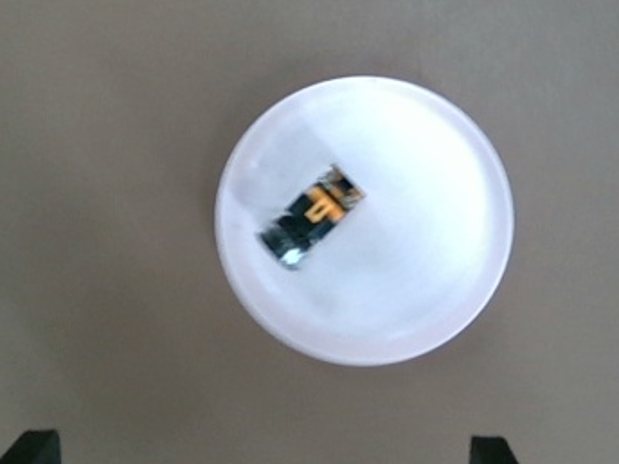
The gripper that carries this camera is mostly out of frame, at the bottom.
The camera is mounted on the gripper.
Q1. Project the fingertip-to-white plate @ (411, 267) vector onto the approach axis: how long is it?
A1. 29 centimeters

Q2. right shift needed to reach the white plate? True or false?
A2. true

